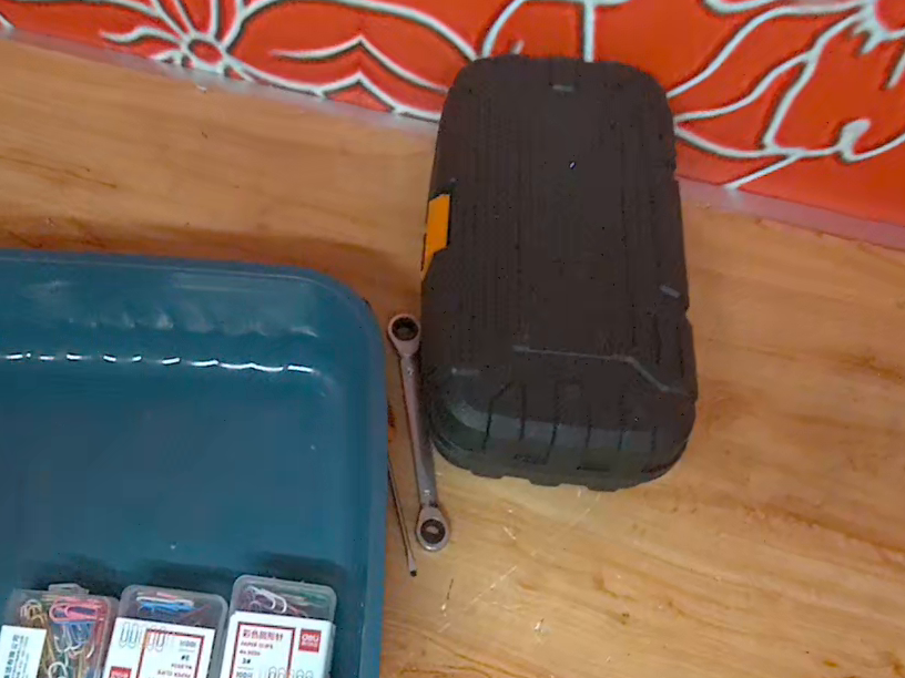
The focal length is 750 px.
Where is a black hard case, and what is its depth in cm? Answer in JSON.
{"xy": [558, 281], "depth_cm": 40.1}
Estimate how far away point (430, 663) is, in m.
0.389
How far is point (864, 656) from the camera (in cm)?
39.9
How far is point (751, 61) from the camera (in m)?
0.460
